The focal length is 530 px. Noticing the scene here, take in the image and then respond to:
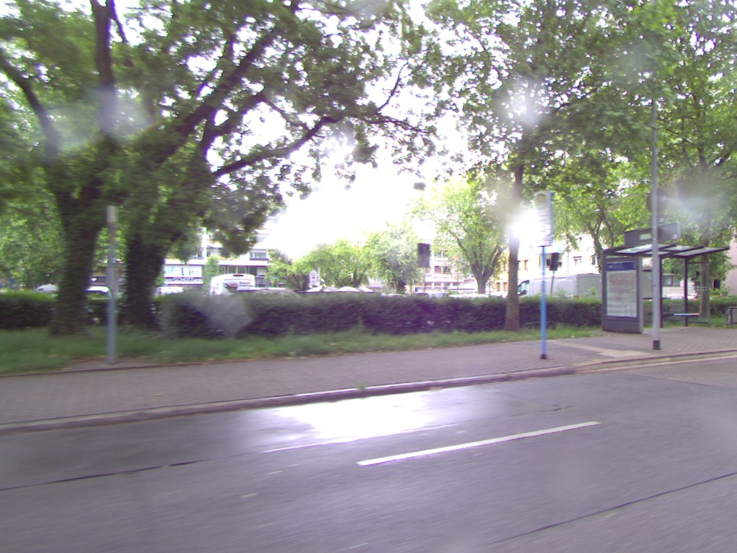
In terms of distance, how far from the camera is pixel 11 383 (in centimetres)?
850

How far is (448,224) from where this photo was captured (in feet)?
150

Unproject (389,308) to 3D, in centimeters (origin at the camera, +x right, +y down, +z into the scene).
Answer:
(63, 89, 1558)

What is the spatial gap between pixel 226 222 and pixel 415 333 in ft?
35.6

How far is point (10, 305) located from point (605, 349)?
1654 cm

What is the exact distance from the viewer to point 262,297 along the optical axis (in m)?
14.1

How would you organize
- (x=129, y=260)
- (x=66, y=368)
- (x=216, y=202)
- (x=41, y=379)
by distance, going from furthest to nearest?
(x=216, y=202) → (x=129, y=260) → (x=66, y=368) → (x=41, y=379)

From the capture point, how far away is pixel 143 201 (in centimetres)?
1124

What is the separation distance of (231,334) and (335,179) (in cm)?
1531

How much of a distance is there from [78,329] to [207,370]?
6133 millimetres

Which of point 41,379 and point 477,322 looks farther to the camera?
point 477,322

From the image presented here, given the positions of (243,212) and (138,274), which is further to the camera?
(243,212)

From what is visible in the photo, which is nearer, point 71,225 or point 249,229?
point 71,225

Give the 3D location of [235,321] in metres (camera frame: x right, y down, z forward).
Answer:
(-3.28, 1.09, 13.72)

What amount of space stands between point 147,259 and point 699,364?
15469 millimetres

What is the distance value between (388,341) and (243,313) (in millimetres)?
3861

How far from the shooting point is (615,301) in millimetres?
16693

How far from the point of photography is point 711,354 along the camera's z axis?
39.6ft

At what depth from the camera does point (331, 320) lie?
1466 cm

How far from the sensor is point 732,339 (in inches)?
532

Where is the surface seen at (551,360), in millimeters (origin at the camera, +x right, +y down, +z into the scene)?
(3665, 1608, 10341)

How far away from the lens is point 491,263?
171ft

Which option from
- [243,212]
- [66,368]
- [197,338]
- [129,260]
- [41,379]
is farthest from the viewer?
[243,212]
